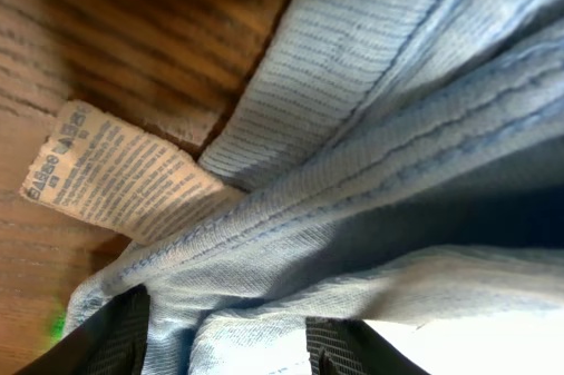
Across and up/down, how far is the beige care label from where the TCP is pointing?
1.8 centimetres left, 4.6 centimetres up
